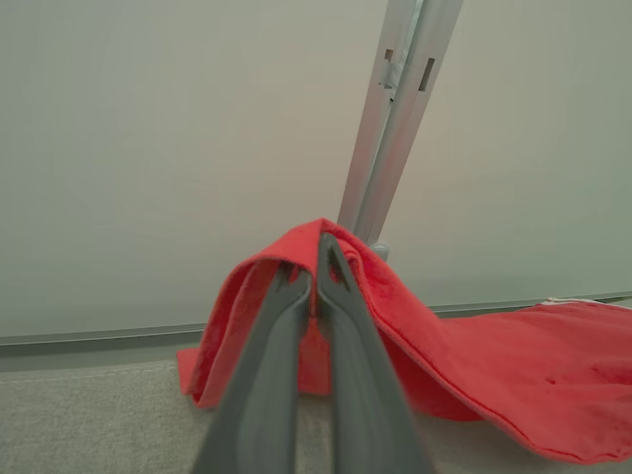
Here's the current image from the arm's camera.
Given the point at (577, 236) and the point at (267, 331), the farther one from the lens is the point at (577, 236).
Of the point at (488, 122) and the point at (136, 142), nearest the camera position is the point at (136, 142).
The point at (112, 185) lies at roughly 35.7 centimetres from the camera.
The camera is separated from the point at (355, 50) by 32.6 centimetres.
